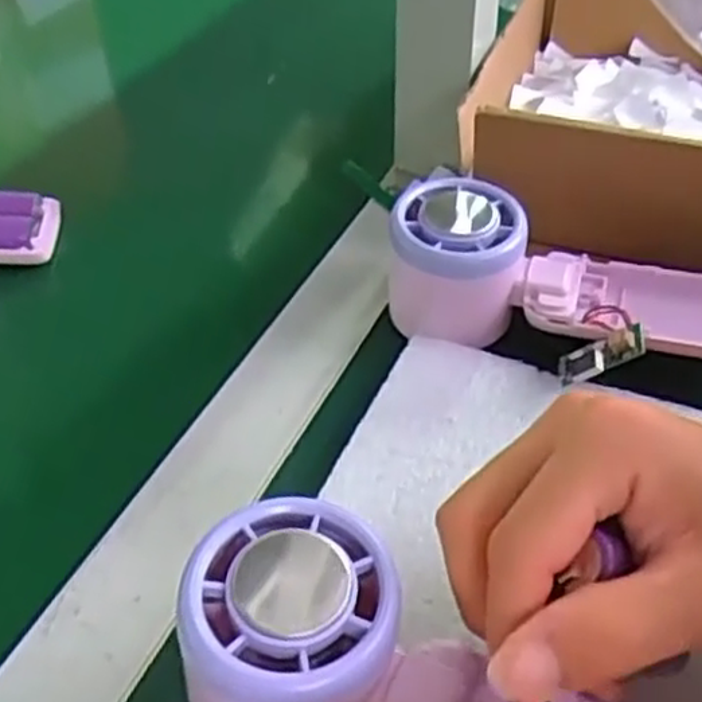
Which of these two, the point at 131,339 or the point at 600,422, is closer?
the point at 600,422

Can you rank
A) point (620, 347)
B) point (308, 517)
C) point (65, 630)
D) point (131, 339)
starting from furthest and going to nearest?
point (131, 339) → point (620, 347) → point (65, 630) → point (308, 517)

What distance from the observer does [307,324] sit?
1.319ft

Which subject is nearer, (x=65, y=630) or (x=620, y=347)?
(x=65, y=630)

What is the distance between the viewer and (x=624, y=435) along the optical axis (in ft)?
0.733

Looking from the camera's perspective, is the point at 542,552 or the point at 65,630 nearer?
the point at 542,552

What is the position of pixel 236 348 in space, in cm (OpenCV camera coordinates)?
(-6.2, -0.1, 49.7)

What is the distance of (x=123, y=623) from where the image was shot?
303 millimetres

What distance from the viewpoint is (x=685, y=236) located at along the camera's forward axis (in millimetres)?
402

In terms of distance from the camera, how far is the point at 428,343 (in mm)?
374

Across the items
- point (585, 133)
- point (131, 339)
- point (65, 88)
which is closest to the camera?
point (585, 133)

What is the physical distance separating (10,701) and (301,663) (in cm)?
11.0

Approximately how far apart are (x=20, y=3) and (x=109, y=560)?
59.3 centimetres

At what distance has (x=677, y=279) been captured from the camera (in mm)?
374

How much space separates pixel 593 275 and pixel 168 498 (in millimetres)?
195

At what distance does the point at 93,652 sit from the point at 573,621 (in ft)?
0.529

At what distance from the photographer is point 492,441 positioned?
33.6 centimetres

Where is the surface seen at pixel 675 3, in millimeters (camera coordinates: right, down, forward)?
(164, -175, 435)

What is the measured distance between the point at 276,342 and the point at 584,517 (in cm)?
19.9

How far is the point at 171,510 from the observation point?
1.092ft

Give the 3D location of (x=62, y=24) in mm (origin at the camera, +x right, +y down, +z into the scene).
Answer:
(-247, -281, 780)

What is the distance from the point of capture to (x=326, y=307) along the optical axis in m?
0.408

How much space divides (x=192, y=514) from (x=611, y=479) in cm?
16.6
